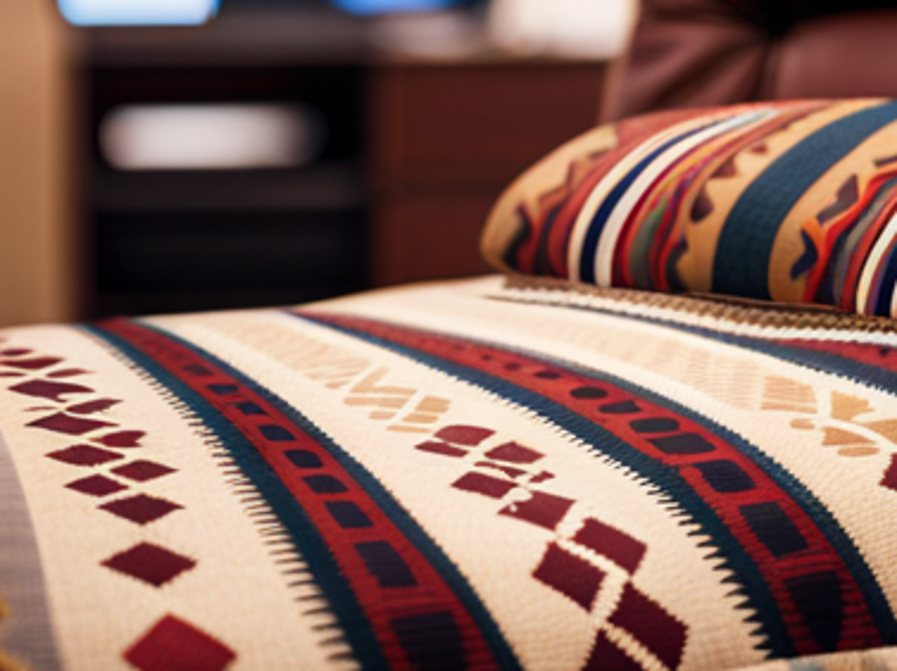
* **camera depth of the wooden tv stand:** 4.4 meters
